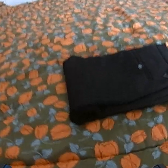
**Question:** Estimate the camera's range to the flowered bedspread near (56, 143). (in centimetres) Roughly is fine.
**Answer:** 32 cm.

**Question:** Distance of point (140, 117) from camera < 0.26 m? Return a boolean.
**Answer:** False

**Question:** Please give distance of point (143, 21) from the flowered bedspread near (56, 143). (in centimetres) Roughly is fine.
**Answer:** 68 cm.

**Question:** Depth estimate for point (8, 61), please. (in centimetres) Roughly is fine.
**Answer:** 65 cm.

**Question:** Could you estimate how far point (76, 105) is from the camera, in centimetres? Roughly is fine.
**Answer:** 36 cm.

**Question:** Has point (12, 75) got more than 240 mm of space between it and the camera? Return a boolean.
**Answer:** True

